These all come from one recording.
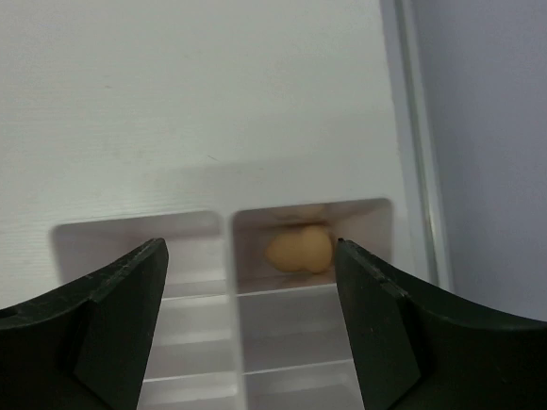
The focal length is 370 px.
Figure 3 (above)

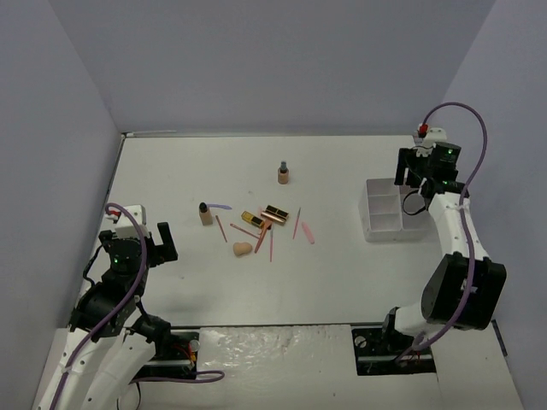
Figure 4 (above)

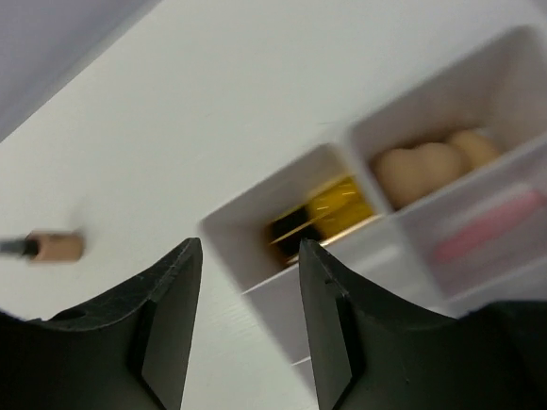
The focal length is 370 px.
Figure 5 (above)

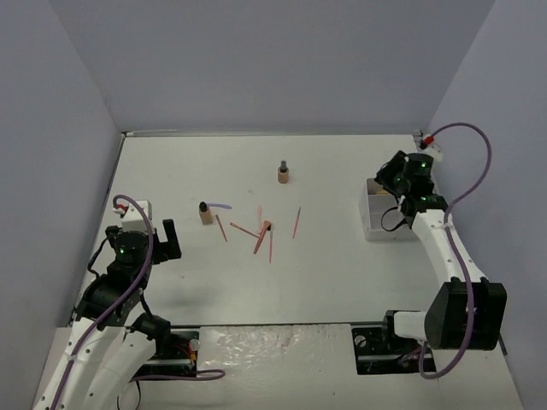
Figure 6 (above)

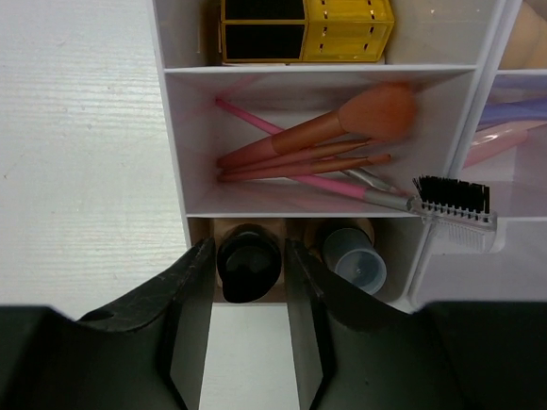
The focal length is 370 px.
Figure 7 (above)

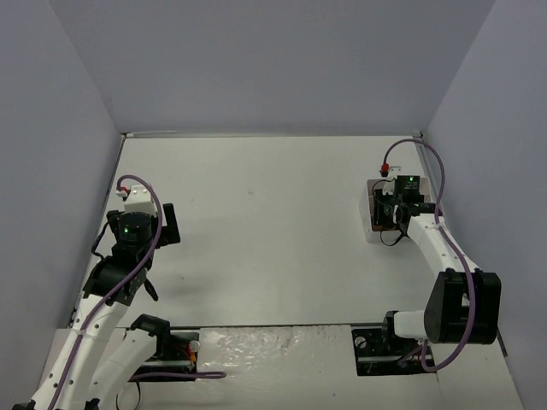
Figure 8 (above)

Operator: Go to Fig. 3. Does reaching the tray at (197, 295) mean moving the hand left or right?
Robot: left
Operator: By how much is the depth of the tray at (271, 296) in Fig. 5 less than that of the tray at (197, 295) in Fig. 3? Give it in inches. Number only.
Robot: 3.1
